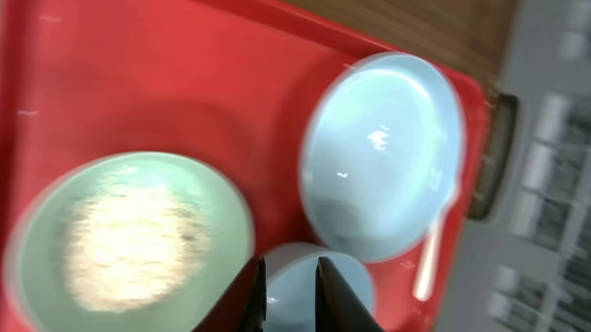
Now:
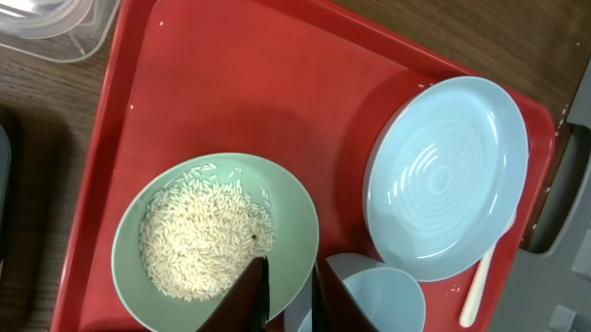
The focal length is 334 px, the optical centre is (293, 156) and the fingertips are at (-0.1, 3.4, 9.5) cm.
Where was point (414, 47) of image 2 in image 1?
[335, 27]
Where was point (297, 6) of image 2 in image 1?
out of view
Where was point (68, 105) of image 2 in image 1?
out of view
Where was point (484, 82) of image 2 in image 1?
[412, 59]
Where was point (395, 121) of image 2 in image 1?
[324, 105]
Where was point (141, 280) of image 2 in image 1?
[58, 298]
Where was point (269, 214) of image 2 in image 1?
[202, 213]
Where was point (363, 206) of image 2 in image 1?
[301, 195]
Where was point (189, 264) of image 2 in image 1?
[114, 275]
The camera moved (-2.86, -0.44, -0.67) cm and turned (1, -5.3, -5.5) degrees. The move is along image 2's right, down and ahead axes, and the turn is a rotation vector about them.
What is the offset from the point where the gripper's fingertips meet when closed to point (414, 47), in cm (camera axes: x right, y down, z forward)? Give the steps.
In image 1: (335, 27)
Lens distortion: small
Corrected for the turn = (335, 27) rotated by (-1, 5.3, 5.5) degrees = (379, 38)
Disparity in x = 379 - 414 = -35 px
Pixels from centre = 379 - 293 = 86 px
Depth = (focal length * move right - pixels from centre * move ahead) / disparity = (334 * (-2.86) - 86 * (-0.67)) / (-35) = (-955.24 - (-57.62)) / (-35) = -897.62 / (-35) = 25.6 cm
Right of the camera = (x - centre x) * depth / focal length = (414 - 293) * 25.6 / 334 = 9.3 cm
Down from the camera = (y - centre y) * depth / focal length = (47 - 156) * 25.6 / 334 = -8.4 cm
Offset = (right, down, depth) - fingertips = (9.3, -8.4, 25.6) - (-0.1, 3.4, 9.5) = (9.4, -11.8, 16.1) cm
Between the fingers? no
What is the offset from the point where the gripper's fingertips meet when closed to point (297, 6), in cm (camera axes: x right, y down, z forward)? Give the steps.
In image 1: out of view, so can't triangulate
Estimated depth ≈ 22.0 cm
Right of the camera = (x - centre x) * depth / focal length = (297 - 293) * 22.0 / 334 = 0.3 cm
Down from the camera = (y - centre y) * depth / focal length = (6 - 156) * 22.0 / 334 = -9.9 cm
Offset = (right, down, depth) - fingertips = (0.3, -9.9, 22.0) - (-0.1, 3.4, 9.5) = (0.4, -13.3, 12.5) cm
Between the fingers? no
